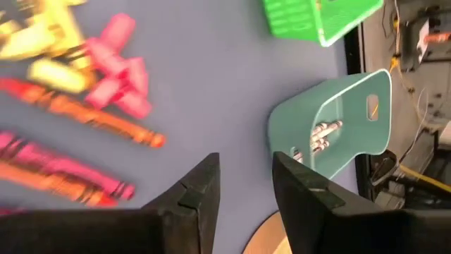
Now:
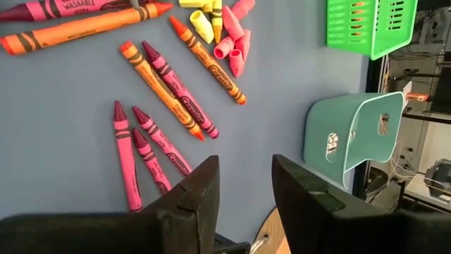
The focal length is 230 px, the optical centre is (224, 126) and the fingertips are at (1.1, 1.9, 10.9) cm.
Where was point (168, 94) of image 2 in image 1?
[35, 176]
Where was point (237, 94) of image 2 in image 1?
[144, 139]
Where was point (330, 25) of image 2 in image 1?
[268, 10]
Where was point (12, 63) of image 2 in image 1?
out of view
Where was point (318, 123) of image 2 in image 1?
[281, 130]
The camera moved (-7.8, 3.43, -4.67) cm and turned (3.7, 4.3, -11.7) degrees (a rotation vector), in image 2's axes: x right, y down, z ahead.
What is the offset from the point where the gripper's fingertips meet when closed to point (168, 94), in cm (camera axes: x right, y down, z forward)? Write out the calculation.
Match in image 1: (35, 176)
Lens distortion: small
With the camera's turn undone = (35, 176) rotated by (-3.7, -4.3, 11.7) degrees = (-7, 151)
Shift in x = -7 - 168 = -175 px
Pixels from centre = -7 - 224 = -231 px
Depth = (focal length * move right - pixels from centre * move ahead) / shift = (230 * (-7.8) - (-231) * (-4.67)) / (-175) = (-1794 - 1078.77) / (-175) = -2872.77 / (-175) = 16.4 cm
Right of the camera = (x - centre x) * depth / focal length = (168 - 224) * 16.4 / 230 = -4.0 cm
Down from the camera = (y - centre y) * depth / focal length = (94 - 126) * 16.4 / 230 = -2.3 cm
From the fingertips = (right, down, depth) - fingertips = (-4.0, -2.3, 16.4) - (1.1, 1.9, 10.9) = (-5.1, -4.2, 5.5) cm
Would closing now pinch that exact spot? no
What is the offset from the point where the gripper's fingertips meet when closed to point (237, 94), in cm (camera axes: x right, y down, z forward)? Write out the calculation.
Match in image 1: (144, 139)
Lens distortion: small
With the camera's turn undone = (144, 139) rotated by (-3.7, -4.3, 11.7) degrees = (121, 136)
Shift in x = 121 - 237 = -116 px
Pixels from centre = 121 - 224 = -103 px
Depth = (focal length * move right - pixels from centre * move ahead) / shift = (230 * (-7.8) - (-103) * (-4.67)) / (-116) = (-1794 - 481.01) / (-116) = -2275.01 / (-116) = 19.6 cm
Right of the camera = (x - centre x) * depth / focal length = (237 - 224) * 19.6 / 230 = 1.1 cm
Down from the camera = (y - centre y) * depth / focal length = (94 - 126) * 19.6 / 230 = -2.7 cm
From the fingertips = (right, down, depth) - fingertips = (1.1, -2.7, 19.6) - (1.1, 1.9, 10.9) = (0.0, -4.6, 8.7) cm
Would closing now pinch that exact spot? no
